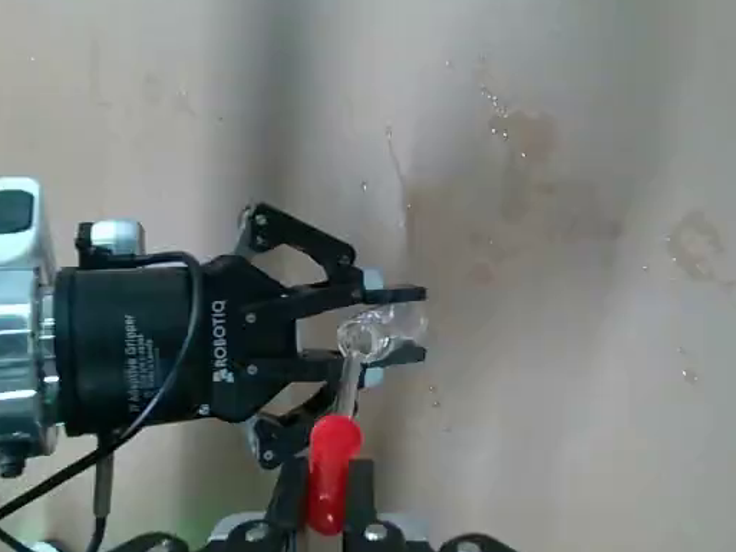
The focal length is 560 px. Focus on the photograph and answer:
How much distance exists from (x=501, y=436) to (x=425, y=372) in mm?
79

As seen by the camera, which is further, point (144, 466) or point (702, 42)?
point (144, 466)

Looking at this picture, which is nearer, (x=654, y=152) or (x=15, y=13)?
(x=654, y=152)

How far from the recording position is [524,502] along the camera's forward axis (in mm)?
435

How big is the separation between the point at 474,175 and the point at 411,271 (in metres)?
0.093

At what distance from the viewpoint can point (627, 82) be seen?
36.4 cm

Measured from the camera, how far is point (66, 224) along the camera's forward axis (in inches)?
27.45

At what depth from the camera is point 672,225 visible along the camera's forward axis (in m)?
0.360

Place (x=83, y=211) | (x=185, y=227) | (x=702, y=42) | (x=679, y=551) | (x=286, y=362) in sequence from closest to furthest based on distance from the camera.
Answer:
(x=286, y=362)
(x=702, y=42)
(x=679, y=551)
(x=185, y=227)
(x=83, y=211)

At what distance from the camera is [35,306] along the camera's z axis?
0.710ft

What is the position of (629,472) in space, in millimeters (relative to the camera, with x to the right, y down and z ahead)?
(186, 140, 392)

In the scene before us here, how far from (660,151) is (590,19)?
9.9 centimetres

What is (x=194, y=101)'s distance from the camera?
560mm

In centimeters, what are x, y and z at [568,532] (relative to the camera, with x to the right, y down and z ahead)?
(15.4, 19.7, 42.0)

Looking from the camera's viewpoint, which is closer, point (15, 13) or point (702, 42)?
point (702, 42)

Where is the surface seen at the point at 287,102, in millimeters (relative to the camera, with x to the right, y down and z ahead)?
(-72, -156, 502)

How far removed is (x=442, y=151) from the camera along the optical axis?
1.423 ft

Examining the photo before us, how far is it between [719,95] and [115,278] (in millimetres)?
356

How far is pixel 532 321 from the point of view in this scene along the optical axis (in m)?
0.414

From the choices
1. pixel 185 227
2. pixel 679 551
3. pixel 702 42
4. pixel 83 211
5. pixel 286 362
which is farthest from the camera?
pixel 83 211

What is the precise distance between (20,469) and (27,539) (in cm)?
84.5

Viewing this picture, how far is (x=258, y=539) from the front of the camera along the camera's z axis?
0.105 m

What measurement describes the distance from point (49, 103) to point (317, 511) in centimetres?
72.0
